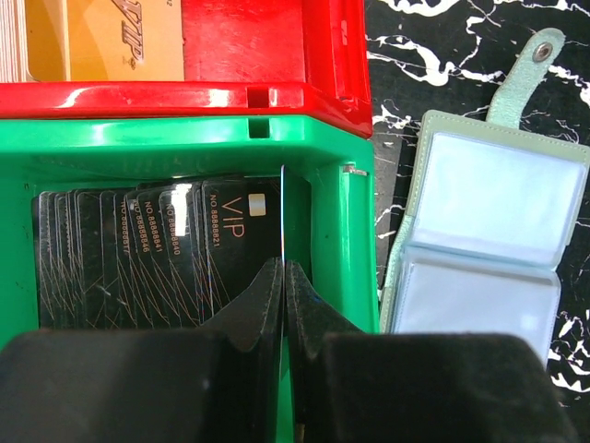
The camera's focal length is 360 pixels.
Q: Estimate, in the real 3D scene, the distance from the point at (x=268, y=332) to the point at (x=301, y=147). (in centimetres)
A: 7.1 centimetres.
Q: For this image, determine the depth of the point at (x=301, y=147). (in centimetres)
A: 12.6 centimetres.
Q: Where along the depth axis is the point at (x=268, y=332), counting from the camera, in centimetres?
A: 7.5 centimetres.
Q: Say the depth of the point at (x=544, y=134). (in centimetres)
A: 21.7 centimetres.
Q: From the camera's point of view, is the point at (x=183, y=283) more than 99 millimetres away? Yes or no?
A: Yes.
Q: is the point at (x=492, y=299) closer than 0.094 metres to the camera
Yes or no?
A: No.
